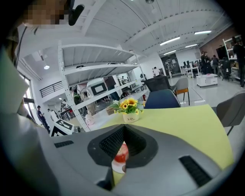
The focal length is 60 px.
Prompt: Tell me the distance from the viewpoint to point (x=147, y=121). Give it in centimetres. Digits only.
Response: 36.1

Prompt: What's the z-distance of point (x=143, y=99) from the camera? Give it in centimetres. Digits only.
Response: 231.8

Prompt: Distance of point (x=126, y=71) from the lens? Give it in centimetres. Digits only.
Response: 203.2

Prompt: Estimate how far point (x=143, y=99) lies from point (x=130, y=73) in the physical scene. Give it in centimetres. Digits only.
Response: 118.5

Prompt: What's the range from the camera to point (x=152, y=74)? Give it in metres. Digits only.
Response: 4.866

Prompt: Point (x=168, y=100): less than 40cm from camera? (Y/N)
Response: N

